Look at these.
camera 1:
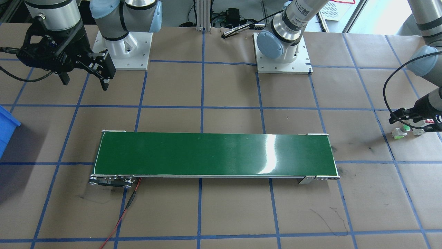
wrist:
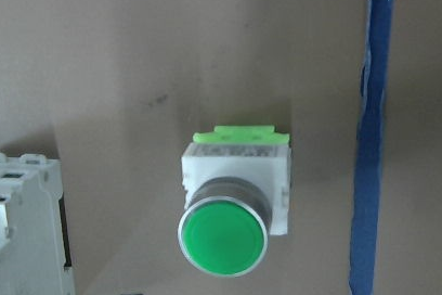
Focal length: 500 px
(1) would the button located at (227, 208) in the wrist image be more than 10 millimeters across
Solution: yes
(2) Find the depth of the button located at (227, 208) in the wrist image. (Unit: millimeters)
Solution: 147
